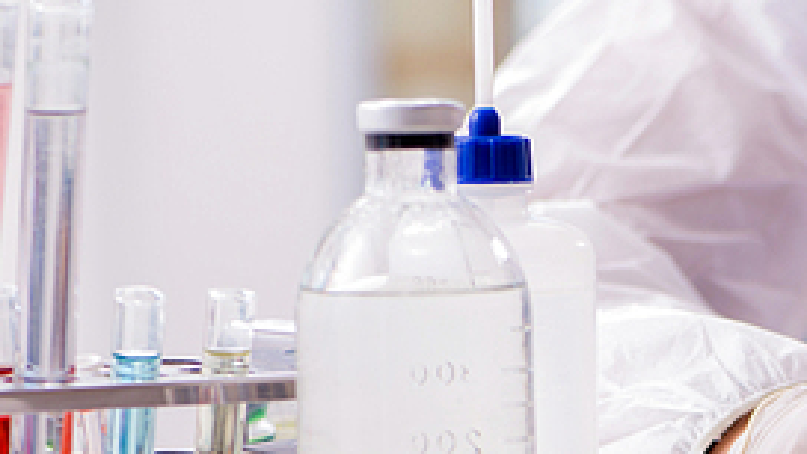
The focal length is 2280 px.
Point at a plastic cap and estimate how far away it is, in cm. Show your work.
Location: (407, 117)
Edge pixels: (357, 117), (461, 114)
Size in pixels = sqrt((461 - 357)**2 + (117 - 114)**2) = 104 px
Physical size ~ 3.4 cm
Distance = focal length * physical size / size in pixels = 2280 * 3.4 / 104 = 74.5 cm
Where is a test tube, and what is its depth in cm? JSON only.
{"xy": [45, 265], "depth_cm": 76.3}
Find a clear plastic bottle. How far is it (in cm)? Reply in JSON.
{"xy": [416, 393], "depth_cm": 73.6}
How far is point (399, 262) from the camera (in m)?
0.742
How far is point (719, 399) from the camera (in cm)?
93.3
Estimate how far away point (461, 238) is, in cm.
75.0
